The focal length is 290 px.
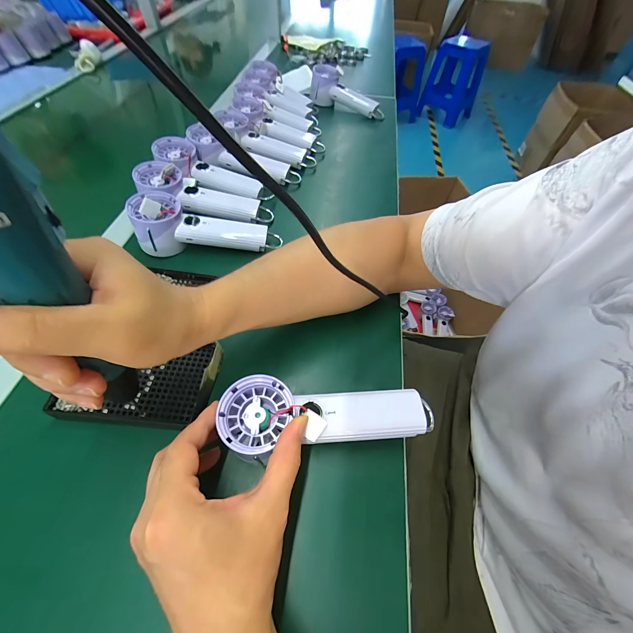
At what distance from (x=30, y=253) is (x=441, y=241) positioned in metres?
0.286

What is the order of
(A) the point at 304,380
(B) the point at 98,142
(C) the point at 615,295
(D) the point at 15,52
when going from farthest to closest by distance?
1. (B) the point at 98,142
2. (D) the point at 15,52
3. (A) the point at 304,380
4. (C) the point at 615,295

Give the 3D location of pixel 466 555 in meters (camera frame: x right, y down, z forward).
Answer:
(0.173, 0.275, 0.331)

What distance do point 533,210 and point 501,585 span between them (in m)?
0.393

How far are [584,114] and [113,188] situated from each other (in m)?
2.293

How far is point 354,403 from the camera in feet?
0.836

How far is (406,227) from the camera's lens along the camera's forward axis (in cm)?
31.8

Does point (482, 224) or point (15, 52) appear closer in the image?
point (482, 224)

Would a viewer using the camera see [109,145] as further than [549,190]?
Yes

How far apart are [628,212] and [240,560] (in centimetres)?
30.4

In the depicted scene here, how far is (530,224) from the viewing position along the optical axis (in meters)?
0.216

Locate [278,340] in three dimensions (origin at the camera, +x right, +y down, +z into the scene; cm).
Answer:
(-4.4, 2.8, 33.3)

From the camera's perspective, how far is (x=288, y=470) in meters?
0.202

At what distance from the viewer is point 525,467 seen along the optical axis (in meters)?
0.308

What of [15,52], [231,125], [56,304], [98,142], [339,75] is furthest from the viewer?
[98,142]

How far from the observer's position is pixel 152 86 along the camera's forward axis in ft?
3.820

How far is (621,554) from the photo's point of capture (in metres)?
0.203

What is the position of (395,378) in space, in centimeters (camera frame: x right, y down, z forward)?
(8.5, 6.6, 30.9)

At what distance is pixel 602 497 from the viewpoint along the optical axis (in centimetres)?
23.1

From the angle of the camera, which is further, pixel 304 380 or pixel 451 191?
pixel 451 191

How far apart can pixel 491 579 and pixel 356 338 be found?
31.0cm

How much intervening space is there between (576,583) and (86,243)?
0.417 meters

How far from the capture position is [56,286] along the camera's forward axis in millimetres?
137
